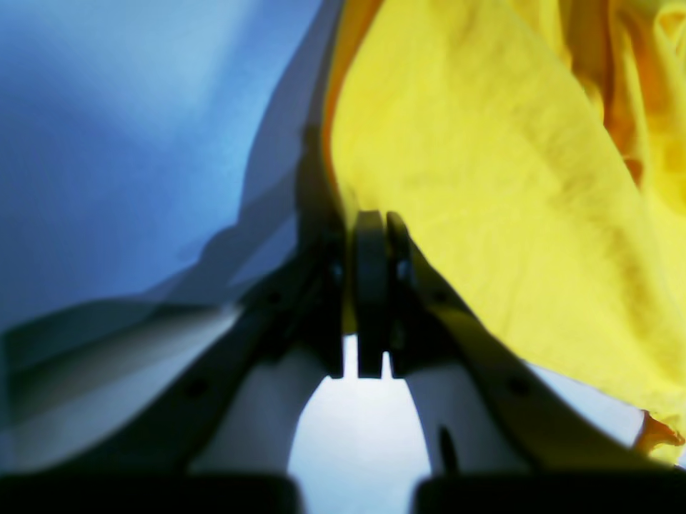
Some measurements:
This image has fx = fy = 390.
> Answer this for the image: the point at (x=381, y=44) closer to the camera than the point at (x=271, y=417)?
no
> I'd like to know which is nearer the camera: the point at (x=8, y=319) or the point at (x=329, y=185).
The nearer one is the point at (x=8, y=319).
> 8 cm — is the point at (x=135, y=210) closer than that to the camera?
no
